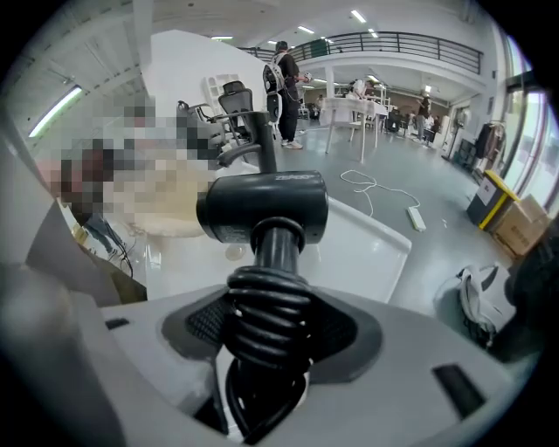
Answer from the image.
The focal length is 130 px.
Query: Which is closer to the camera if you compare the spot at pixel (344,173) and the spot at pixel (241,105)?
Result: The spot at pixel (344,173) is closest.
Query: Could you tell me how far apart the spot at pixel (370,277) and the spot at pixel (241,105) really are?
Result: My estimate is 2.309 meters.
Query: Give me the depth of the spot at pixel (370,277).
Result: Depth: 0.153 meters.
